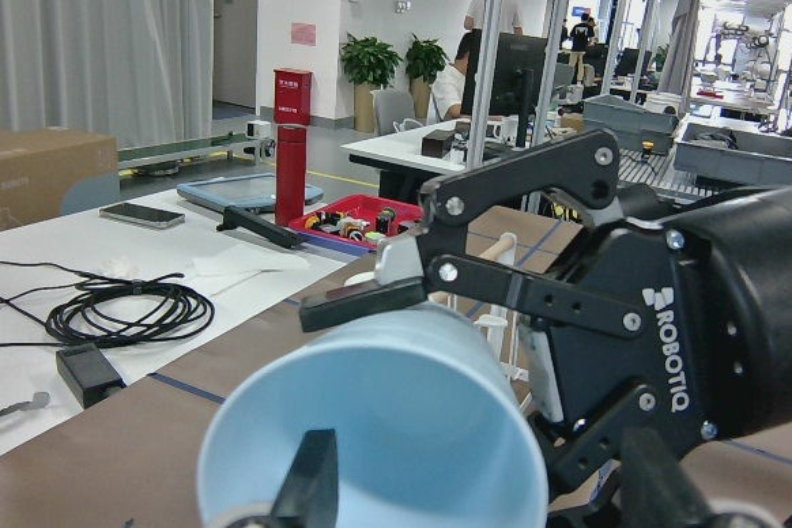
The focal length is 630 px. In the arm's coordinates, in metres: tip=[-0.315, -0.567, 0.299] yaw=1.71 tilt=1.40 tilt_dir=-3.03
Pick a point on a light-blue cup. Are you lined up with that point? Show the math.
Light-blue cup: at (440, 456)
Going straight down, the gripper lands: below the picture
Gap right in the picture ≈ -0.010 m
Gap up in the picture ≈ 0.033 m
Picture right, in the arm's axes = (cos(yaw), sin(yaw)) = (cos(1.71), sin(1.71)) = (-0.139, 0.990)
Picture up, in the arm's axes = (-sin(yaw), cos(yaw)) = (-0.990, -0.139)
Move = gap right × picture right + gap up × picture up = -0.010 × (-0.139, 0.990) + 0.033 × (-0.990, -0.139) = (-0.031, -0.014) m
Goal = tip + move = (-0.315, -0.567) + (-0.031, -0.014) = (-0.346, -0.581) m
Distance to move = √((-0.031)² + (-0.014)²) = 0.034 m
Lined up (within 0.02 m)? 0.034 ≥ 0.02, so no
